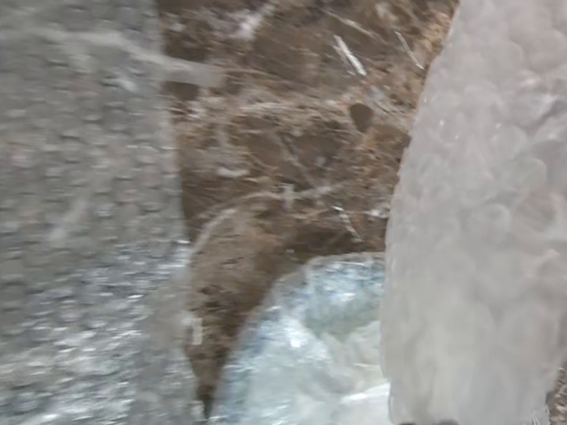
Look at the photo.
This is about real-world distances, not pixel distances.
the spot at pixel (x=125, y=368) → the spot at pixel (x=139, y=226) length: 6.1 cm.
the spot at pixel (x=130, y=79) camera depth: 26.1 cm.
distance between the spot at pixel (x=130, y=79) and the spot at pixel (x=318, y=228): 11.7 cm.
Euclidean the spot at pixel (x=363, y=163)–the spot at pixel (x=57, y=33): 15.9 cm.
